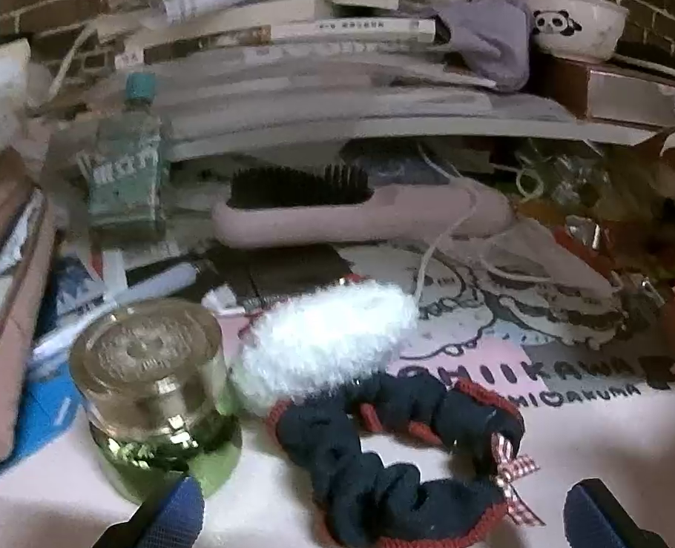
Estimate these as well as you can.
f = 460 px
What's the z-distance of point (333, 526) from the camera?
Roughly 10.0 cm from the viewpoint.
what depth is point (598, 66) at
The camera is 31.8 cm from point (598, 66).
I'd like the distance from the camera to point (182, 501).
9.2 cm from the camera.
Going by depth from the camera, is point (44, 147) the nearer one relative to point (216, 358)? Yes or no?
No.
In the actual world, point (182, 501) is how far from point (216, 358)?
approx 3.7 cm
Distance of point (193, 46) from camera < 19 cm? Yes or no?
No.
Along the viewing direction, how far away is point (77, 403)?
Depth: 15.3 cm.
